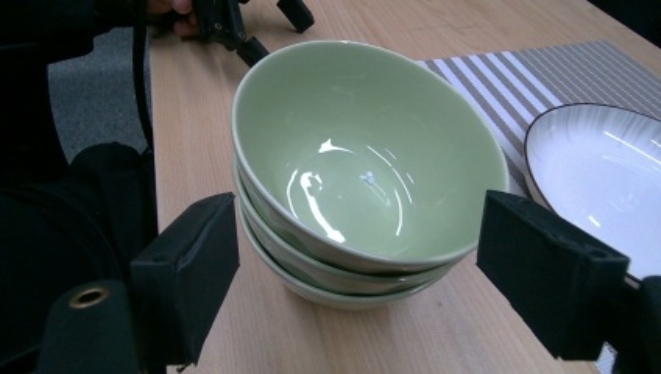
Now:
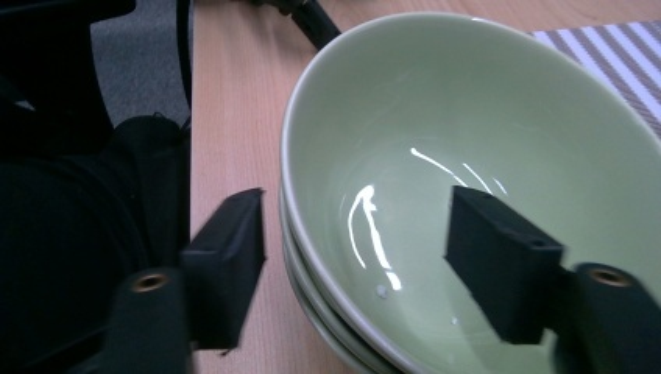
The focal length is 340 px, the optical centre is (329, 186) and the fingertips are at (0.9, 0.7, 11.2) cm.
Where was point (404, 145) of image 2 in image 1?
[326, 137]
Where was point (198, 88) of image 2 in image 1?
[158, 113]
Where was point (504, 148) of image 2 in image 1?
[400, 133]
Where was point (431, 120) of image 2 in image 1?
[347, 117]
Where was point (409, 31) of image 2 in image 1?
[321, 52]
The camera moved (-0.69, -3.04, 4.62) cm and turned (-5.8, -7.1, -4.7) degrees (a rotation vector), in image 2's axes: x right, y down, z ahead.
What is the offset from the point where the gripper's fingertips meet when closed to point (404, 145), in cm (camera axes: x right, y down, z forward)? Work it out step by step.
Match in image 1: (326, 137)
Lens distortion: small
With the camera's turn undone = (326, 137) rotated by (5.8, 7.1, 4.7) degrees = (374, 102)
Parallax in y = 102 - 145 = -43 px
Pixels from centre = 102 - 186 = -84 px
Depth = (focal length * move down - pixels from centre * move ahead) / parallax = (340 * (-3.04) - (-84) * 4.62) / (-43) = (-1033.6 - (-388.08)) / (-43) = -645.52 / (-43) = 15.0 cm
Right of the camera = (x - centre x) * depth / focal length = (404 - 329) * 15.0 / 340 = 3.3 cm
Down from the camera = (y - centre y) * depth / focal length = (145 - 186) * 15.0 / 340 = -1.8 cm
Offset = (right, down, depth) - fingertips = (3.3, -1.8, 15.0) - (0.9, 0.7, 11.2) = (2.4, -2.5, 3.8) cm
Is that point where the fingertips would close? no
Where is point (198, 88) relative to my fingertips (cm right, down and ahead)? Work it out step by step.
Match in image 1: (158, 113)
Lens distortion: small
With the camera's turn undone = (158, 113) rotated by (5.8, 7.1, 4.7) degrees = (212, 69)
Parallax in y = 69 - 88 = -19 px
Pixels from centre = 69 - 186 = -117 px
Depth = (focal length * move down - pixels from centre * move ahead) / parallax = (340 * (-3.04) - (-117) * 4.62) / (-19) = (-1033.6 - (-540.54)) / (-19) = -493.06 / (-19) = 26.0 cm
Right of the camera = (x - centre x) * depth / focal length = (198 - 329) * 26.0 / 340 = -10.0 cm
Down from the camera = (y - centre y) * depth / focal length = (88 - 186) * 26.0 / 340 = -7.5 cm
Offset = (right, down, depth) - fingertips = (-10.0, -7.5, 26.0) - (0.9, 0.7, 11.2) = (-10.9, -8.2, 14.8) cm
Is that point where the fingertips would close? no
